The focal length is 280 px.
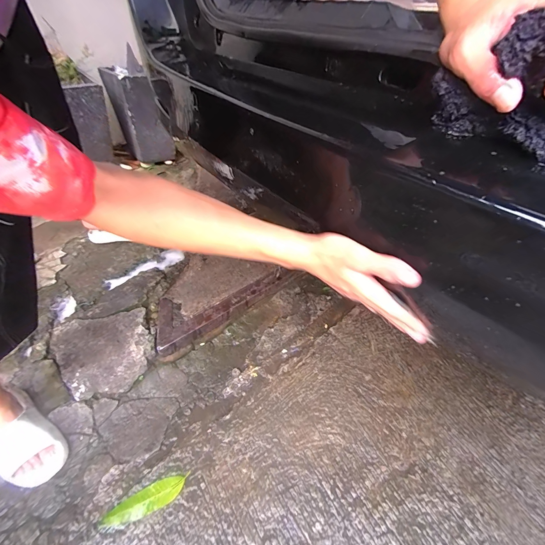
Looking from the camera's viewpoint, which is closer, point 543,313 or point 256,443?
point 543,313

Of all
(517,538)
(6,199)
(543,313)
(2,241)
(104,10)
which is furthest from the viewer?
(104,10)

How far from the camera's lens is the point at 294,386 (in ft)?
2.850

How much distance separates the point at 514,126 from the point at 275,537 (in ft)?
2.846

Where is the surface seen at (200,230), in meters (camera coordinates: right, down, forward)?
(-0.079, -0.046, 0.302)

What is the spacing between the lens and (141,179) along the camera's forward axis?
290mm

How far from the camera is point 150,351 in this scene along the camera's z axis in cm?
82.3

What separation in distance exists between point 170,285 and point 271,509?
0.726 m

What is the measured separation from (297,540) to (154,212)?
79.4 centimetres

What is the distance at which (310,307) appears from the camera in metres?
1.068

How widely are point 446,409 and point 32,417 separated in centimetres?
117.1

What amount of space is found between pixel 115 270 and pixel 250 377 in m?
0.661

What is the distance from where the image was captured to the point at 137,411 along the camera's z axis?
0.801 meters

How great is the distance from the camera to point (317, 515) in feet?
2.206

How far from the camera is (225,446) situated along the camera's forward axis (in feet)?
2.507

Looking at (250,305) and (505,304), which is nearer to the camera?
(505,304)

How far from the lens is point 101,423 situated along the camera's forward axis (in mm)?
774

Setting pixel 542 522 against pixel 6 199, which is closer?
pixel 6 199

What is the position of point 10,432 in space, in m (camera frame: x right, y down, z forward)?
(-0.649, 0.397, 0.685)

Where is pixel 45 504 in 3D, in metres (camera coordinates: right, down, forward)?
(-0.555, 0.567, 0.675)

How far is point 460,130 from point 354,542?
85.2 cm

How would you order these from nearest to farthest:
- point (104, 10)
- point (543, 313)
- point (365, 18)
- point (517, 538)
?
point (543, 313), point (365, 18), point (517, 538), point (104, 10)

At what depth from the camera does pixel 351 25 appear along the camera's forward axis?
33.8 cm
